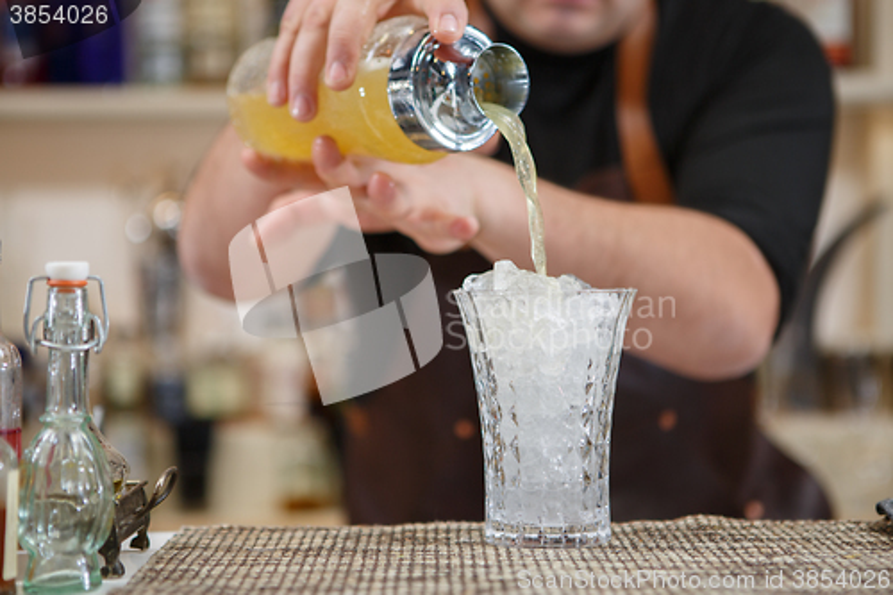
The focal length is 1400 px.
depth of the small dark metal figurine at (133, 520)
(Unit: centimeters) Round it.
84
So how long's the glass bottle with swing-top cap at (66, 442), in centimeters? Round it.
18
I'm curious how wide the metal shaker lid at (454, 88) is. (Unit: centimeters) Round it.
8
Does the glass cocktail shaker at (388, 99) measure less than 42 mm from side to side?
No.
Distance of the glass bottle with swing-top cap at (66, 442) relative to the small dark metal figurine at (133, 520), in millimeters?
87
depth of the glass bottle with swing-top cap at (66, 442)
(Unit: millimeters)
773
